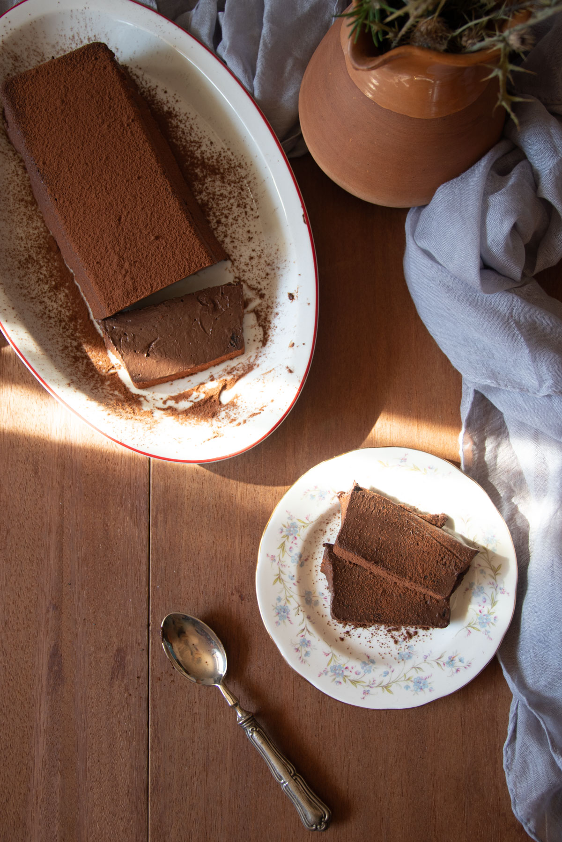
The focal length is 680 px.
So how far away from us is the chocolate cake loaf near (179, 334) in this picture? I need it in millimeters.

about 440 millimeters

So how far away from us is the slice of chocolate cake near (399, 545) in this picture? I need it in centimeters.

about 43.7 centimeters

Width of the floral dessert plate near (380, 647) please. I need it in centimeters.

about 17.1 centimeters

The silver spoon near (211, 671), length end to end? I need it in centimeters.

about 17.3 centimeters

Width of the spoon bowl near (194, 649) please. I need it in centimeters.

about 3.4 centimeters

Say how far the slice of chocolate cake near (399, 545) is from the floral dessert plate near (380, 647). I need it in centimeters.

about 7.1 centimeters

